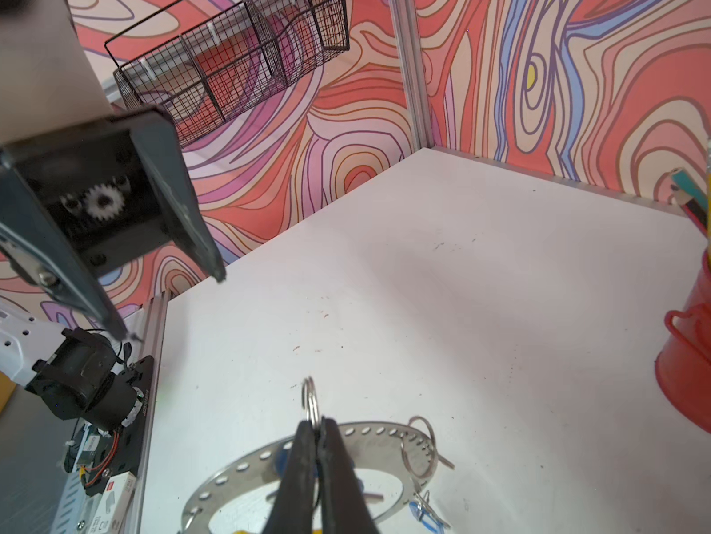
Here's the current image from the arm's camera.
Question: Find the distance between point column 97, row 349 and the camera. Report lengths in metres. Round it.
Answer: 0.36 metres

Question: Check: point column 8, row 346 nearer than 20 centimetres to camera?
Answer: No

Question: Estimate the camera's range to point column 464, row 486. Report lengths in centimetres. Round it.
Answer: 27 centimetres

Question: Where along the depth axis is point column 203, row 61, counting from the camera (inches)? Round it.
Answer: 20 inches

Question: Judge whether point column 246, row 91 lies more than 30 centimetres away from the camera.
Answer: Yes

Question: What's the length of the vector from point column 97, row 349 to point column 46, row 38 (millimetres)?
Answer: 395 millimetres

